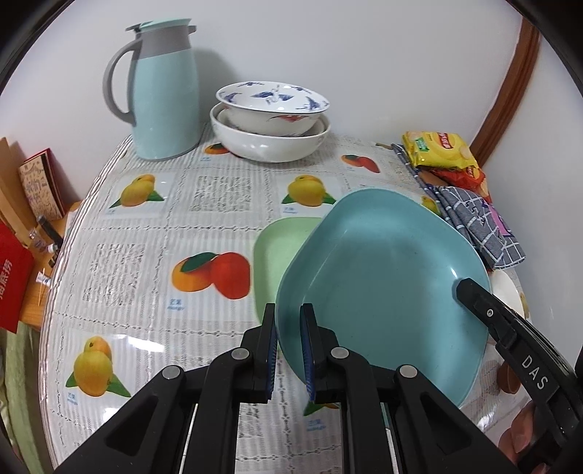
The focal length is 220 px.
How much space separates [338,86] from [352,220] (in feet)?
1.34

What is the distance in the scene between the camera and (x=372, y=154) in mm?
433

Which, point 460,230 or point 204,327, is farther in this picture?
point 460,230

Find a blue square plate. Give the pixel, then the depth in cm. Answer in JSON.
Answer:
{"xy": [382, 284], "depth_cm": 14.3}

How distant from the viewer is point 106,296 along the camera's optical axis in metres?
0.18

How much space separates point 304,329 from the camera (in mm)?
96

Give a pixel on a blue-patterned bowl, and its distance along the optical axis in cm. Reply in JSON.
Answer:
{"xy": [271, 105], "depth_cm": 36.3}

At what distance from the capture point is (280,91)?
1.143 feet

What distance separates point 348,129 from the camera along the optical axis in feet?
1.52

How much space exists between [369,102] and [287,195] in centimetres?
34.7

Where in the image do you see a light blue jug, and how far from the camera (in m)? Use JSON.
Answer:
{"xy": [164, 91], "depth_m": 0.220}

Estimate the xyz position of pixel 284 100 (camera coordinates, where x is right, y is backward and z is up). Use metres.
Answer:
(-0.007, -0.357, 0.295)

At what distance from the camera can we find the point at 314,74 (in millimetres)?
346

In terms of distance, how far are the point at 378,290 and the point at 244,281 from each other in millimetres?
134

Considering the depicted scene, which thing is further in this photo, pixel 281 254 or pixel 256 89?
pixel 256 89

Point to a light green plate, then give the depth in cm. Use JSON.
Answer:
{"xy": [277, 248], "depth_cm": 23.0}

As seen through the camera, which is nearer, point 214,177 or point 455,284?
point 455,284

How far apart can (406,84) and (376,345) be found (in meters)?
0.56

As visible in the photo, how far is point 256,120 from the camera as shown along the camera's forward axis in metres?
0.26

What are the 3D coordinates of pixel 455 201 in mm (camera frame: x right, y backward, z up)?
(313, -325, 99)

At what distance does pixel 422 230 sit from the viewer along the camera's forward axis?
0.485 ft
